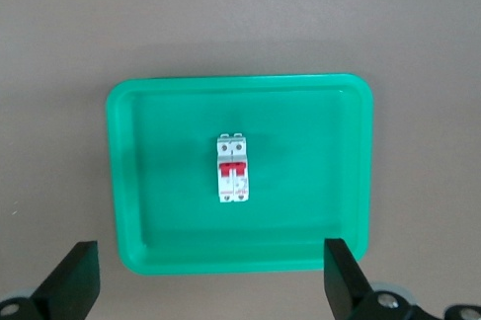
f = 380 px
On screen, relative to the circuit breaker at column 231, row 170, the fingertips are lower.
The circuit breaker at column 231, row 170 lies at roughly 18 inches from the camera.
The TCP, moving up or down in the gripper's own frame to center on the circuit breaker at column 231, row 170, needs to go 2 inches down.
